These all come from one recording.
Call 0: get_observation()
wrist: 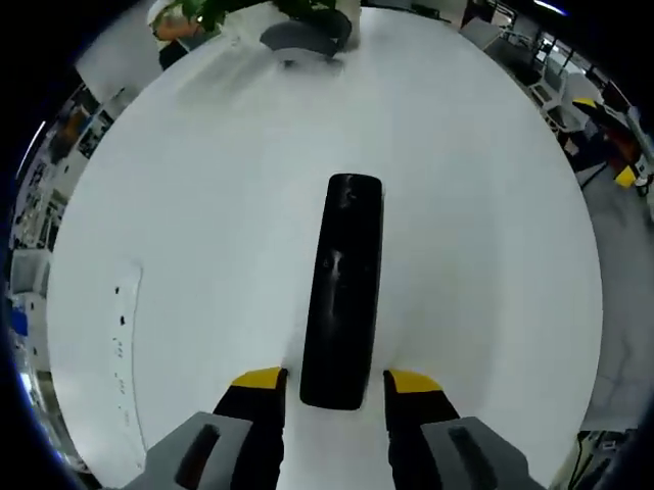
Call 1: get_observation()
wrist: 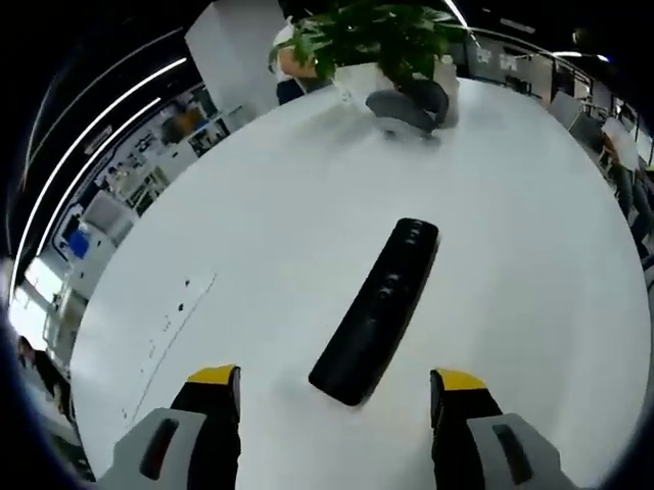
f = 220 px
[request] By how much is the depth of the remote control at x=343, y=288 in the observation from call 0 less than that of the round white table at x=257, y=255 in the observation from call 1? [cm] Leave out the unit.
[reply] 10.0
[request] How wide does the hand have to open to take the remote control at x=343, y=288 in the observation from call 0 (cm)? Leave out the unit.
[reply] 3.8
